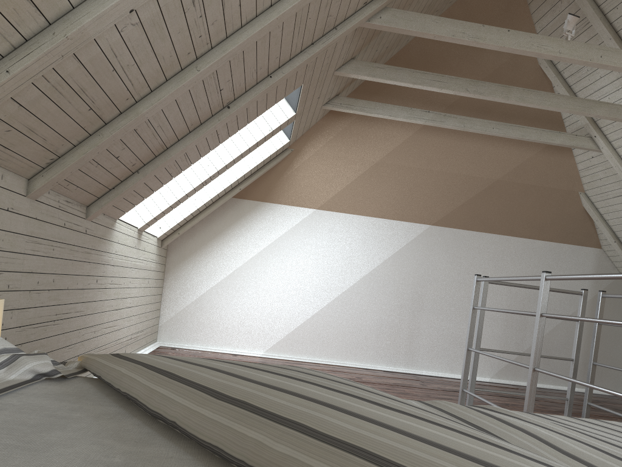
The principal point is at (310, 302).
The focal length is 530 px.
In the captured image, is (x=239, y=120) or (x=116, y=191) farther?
(x=239, y=120)

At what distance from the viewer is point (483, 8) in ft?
11.8

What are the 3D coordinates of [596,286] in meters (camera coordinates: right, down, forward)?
(2.56, -0.15, 4.79)

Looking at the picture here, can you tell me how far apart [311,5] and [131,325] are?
2.25 m

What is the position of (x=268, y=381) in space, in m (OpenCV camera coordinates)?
(-0.04, 0.08, 0.56)

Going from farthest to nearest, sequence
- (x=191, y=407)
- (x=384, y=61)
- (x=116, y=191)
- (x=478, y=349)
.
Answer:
1. (x=384, y=61)
2. (x=478, y=349)
3. (x=116, y=191)
4. (x=191, y=407)

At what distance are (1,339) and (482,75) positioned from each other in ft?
12.9

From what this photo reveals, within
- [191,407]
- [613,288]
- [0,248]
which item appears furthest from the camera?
[613,288]

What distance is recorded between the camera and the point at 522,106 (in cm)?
400

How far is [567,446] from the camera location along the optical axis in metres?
0.58

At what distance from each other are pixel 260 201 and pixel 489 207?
194 cm

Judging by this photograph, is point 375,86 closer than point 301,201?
Yes

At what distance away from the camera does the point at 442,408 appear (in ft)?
2.56

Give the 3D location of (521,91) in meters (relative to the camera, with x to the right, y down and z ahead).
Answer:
(1.26, -1.26, 3.19)

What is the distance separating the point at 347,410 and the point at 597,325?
3.32 m

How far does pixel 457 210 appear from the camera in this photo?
4539mm

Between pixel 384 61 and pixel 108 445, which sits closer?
pixel 108 445

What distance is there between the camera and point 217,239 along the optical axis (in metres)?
4.45

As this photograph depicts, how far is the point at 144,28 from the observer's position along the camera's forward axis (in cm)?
141

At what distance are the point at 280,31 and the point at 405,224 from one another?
109 inches

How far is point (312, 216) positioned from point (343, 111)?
3.33 ft

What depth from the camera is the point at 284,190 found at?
4414mm

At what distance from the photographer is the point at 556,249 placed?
474cm
